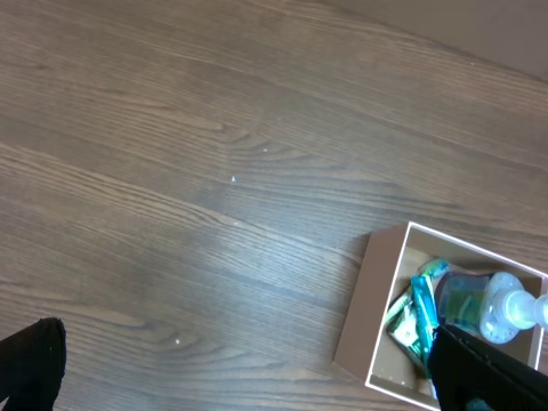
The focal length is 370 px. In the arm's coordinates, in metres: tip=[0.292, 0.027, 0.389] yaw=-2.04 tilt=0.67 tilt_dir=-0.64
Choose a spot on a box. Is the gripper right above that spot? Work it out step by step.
Box: pixel (403, 246)
Spot straight below the gripper: (207, 293)
Error right in the picture ≈ 0.215 m
Error up in the picture ≈ 0.056 m
Picture right, in the arm's axes = (cos(yaw), sin(yaw)) = (cos(-2.04), sin(-2.04)) = (-0.452, -0.892)
Picture up, in the arm's axes = (-sin(yaw), cos(yaw)) = (0.892, -0.452)
Move = error right × picture right + error up × picture up = 0.215 × (-0.452, -0.892) + 0.056 × (0.892, -0.452) = (-0.047, -0.217) m
New position = tip + move = (0.292, 0.027) + (-0.047, -0.217) = (0.245, -0.190) m
Distance to move = √((-0.047)² + (-0.217)²) = 0.222 m
Lined up (within 0.02 m)? 0.222 ≥ 0.02, so no
